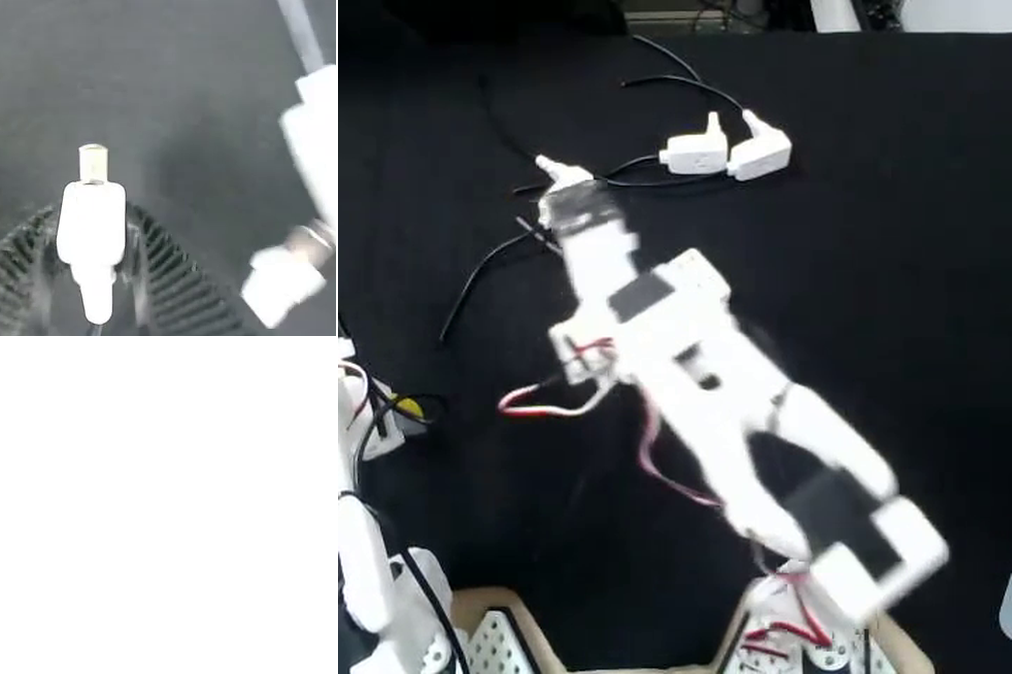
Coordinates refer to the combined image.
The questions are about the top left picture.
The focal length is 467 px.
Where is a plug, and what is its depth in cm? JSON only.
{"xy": [91, 189], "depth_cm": 12.2}
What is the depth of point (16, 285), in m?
0.099
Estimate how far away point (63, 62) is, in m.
0.150
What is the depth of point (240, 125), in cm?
14.9
